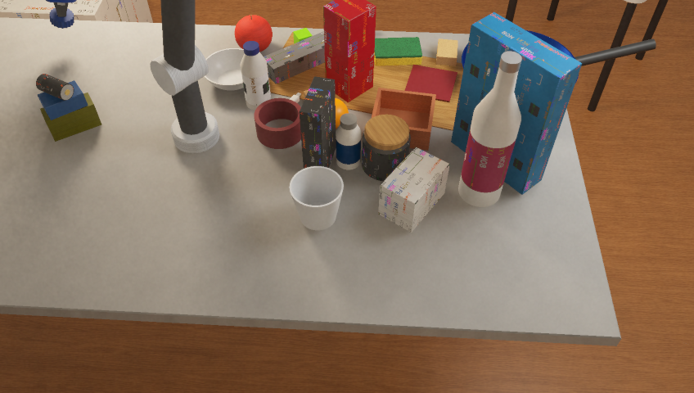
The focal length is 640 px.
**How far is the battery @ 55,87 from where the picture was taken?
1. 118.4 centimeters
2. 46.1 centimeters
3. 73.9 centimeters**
1

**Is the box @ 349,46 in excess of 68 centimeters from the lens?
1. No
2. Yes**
2

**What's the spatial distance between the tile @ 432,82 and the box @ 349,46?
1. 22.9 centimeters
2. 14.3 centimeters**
1

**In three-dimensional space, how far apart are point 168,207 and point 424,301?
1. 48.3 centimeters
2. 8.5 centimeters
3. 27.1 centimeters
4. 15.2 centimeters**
1

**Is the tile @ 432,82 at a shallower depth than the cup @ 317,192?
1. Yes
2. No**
2

